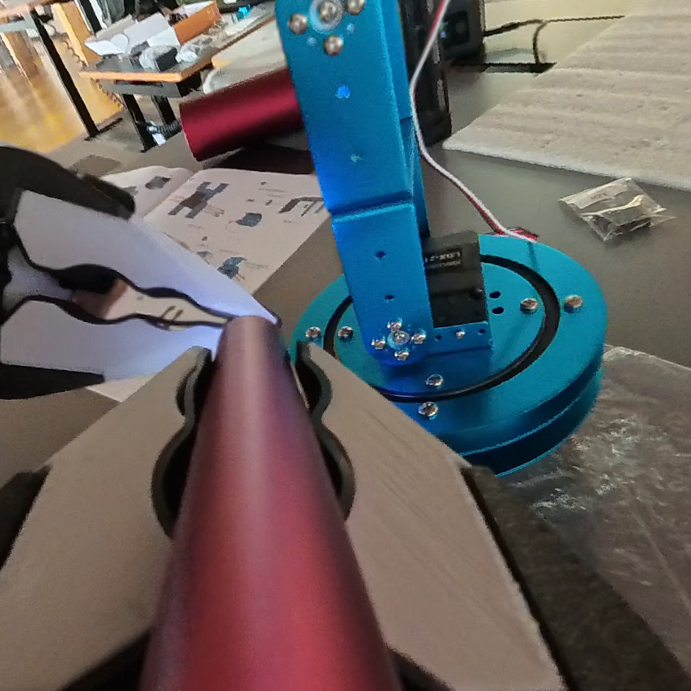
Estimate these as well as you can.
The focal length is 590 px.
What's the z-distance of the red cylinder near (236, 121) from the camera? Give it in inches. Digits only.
24.6

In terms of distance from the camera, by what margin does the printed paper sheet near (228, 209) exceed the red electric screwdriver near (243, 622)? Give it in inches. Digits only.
19.7

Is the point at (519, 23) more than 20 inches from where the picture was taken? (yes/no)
Yes

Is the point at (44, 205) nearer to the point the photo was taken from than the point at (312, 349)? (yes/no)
No

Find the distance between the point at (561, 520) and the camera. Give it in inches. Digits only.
9.8

